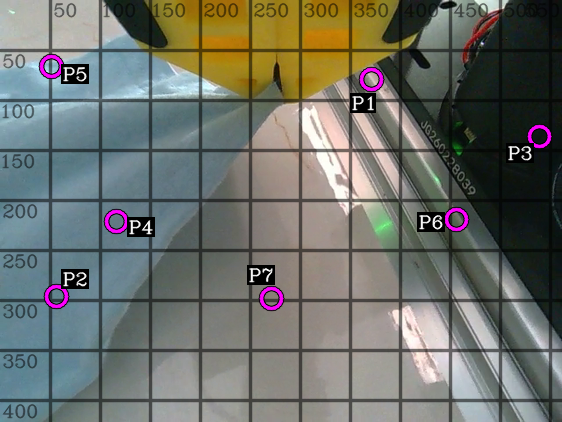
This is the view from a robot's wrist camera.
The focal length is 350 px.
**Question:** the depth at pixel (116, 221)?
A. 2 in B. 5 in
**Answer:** B.

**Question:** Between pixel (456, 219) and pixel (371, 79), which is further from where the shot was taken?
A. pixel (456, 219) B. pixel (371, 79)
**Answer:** B.

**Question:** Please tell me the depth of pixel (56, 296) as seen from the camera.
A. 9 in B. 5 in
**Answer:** B.

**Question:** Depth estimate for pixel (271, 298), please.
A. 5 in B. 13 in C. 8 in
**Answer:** A.

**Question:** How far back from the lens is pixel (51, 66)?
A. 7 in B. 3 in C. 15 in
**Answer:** A.

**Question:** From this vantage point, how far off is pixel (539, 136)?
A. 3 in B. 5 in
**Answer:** B.

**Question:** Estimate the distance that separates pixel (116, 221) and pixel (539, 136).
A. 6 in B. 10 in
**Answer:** A.

